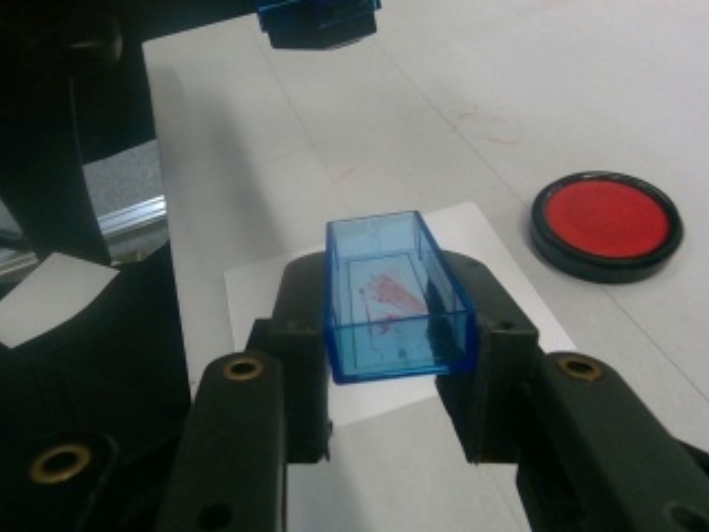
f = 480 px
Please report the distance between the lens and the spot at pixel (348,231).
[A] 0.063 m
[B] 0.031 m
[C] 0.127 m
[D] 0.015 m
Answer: [C]
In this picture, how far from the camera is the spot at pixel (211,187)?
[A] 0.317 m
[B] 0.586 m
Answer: [A]
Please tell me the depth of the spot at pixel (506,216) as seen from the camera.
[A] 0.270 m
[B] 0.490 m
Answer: [A]
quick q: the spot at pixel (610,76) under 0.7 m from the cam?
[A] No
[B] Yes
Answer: [B]
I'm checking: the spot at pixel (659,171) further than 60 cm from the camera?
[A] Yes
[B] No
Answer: [B]
